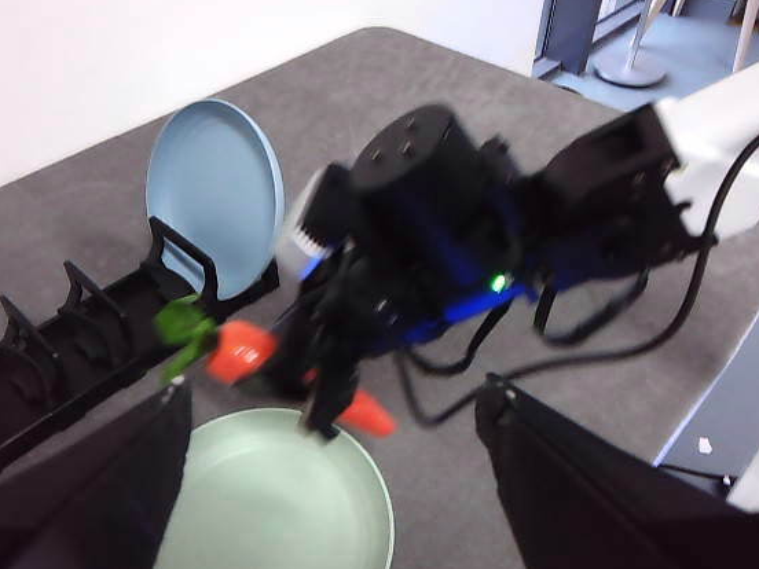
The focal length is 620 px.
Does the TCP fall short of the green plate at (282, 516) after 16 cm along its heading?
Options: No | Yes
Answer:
Yes
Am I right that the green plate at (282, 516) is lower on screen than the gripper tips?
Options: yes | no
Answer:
yes
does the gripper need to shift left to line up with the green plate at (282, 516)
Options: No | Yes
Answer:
Yes
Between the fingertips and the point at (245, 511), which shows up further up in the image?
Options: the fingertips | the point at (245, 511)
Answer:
the fingertips
